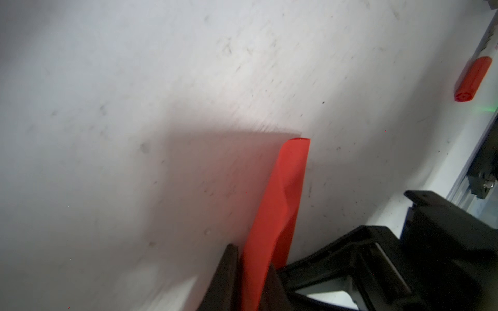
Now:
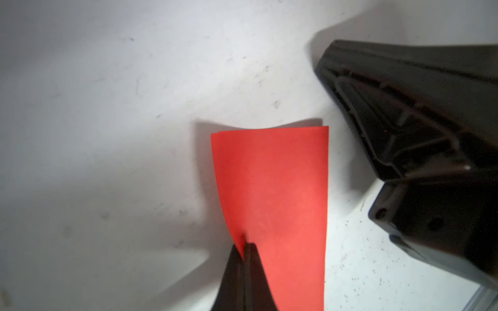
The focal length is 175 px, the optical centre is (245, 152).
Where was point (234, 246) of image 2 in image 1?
moved
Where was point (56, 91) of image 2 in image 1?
out of view
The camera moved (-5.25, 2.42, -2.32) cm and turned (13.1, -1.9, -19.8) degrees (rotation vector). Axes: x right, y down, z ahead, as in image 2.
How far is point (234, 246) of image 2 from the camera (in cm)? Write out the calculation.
In image 1: it moved, so can't triangulate
Depth by eye ≈ 9.2 cm
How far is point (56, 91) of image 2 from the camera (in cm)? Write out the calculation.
In image 1: out of view, so can't triangulate
Depth by eye ≈ 6.4 cm
